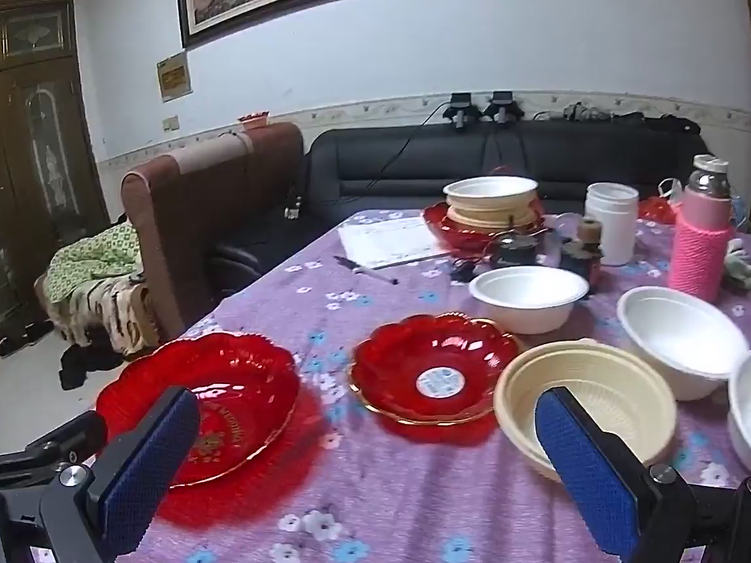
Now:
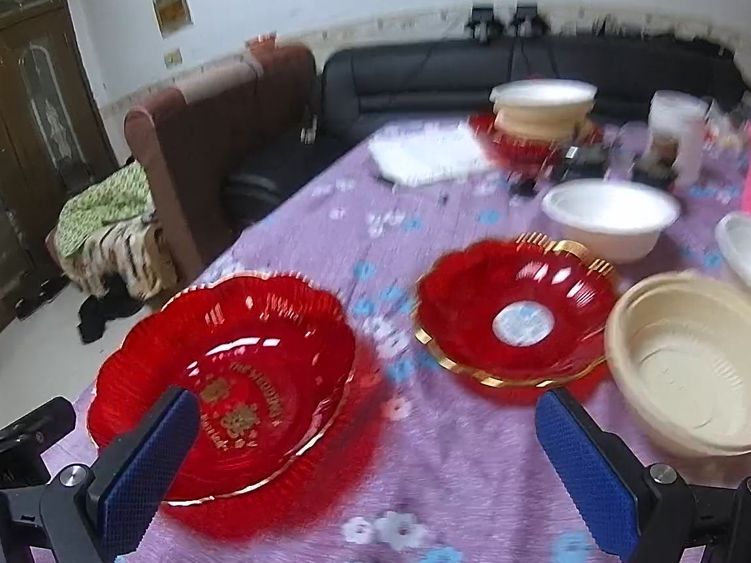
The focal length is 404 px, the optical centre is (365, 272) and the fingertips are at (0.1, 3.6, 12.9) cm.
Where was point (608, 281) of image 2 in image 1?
[514, 348]
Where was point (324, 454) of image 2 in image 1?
[271, 469]
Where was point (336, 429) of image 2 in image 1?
[282, 451]
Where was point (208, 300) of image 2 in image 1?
[190, 350]
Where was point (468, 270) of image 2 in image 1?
[398, 339]
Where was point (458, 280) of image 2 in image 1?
[389, 347]
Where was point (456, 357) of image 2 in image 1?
[378, 404]
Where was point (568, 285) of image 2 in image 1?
[483, 352]
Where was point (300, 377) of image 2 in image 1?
[258, 414]
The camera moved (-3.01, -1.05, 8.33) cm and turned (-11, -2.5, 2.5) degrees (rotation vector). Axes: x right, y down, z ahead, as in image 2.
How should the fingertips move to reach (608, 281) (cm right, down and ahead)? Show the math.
Same point in image 1: (514, 348)
Lens distortion: too large to triangulate
Estimated depth ≈ 26.6 cm
Right of the camera ≈ 18.3 cm
Down from the camera ≈ 0.7 cm
Offset = (right, down, depth) − fingertips = (18.3, 0.7, 26.6) − (0.1, 3.6, 12.9) = (18.2, -2.9, 13.7) cm
Is that point where the fingertips would close? no
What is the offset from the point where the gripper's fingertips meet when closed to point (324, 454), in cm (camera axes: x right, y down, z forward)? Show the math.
Same point in image 1: (271, 469)
Lens distortion: too large to triangulate
Estimated depth ≈ 22.7 cm
Right of the camera ≈ -2.5 cm
Down from the camera ≈ 11.1 cm
Offset = (right, down, depth) − fingertips = (-2.5, 11.1, 22.7) − (0.1, 3.6, 12.9) = (-2.6, 7.5, 9.8) cm
Is that point where the fingertips would close? no
